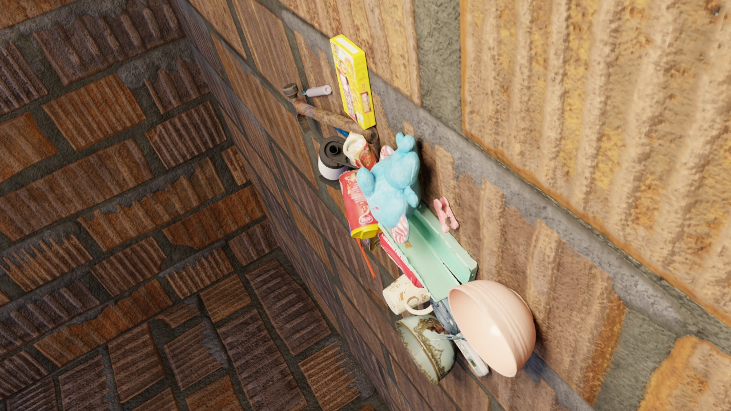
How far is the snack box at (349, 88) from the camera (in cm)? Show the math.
Opposite edges: (345, 35), (362, 128)
True span parallel to the image plane ≈ 16.2 cm
Span in the image = sqrt((362 - 345)^2 + (128 - 35)^2) = 95 px
Focal length ≈ 520 px
Depth = focal length * true span / span in the image = 520 * 16.2 / 95 = 88.7 cm
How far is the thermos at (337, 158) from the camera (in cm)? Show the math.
Opposite edges: (335, 136), (335, 180)
True span parallel to the image plane ≈ 9.4 cm
Span in the image = 180 - 136 = 44 px
Depth = focal length * true span / span in the image = 520 * 9.4 / 44 = 111.1 cm
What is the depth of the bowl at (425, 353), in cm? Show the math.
Opposite edges: (407, 316), (444, 377)
True span parallel to the image plane ≈ 15.5 cm
Span in the image = sqrt((444 - 407)^2 + (377 - 316)^2) = 71 px
Depth = focal length * true span / span in the image = 520 * 15.5 / 71 = 113.5 cm
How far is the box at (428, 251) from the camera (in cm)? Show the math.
Opposite edges: (413, 210), (466, 283)
True span parallel to the image plane ≈ 15.6 cm
Span in the image = sqrt((466 - 413)^2 + (283 - 210)^2) = 90 px
Depth = focal length * true span / span in the image = 520 * 15.6 / 90 = 90.1 cm
